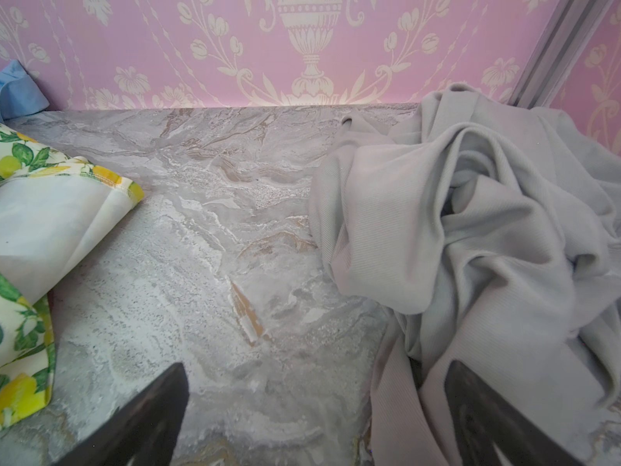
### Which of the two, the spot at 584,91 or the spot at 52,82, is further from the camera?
the spot at 52,82

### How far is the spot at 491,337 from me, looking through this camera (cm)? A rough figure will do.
around 11 centimetres

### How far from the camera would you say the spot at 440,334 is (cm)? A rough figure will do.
around 13 centimetres

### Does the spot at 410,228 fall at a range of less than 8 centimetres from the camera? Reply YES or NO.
NO

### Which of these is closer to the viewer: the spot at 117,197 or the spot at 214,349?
the spot at 214,349

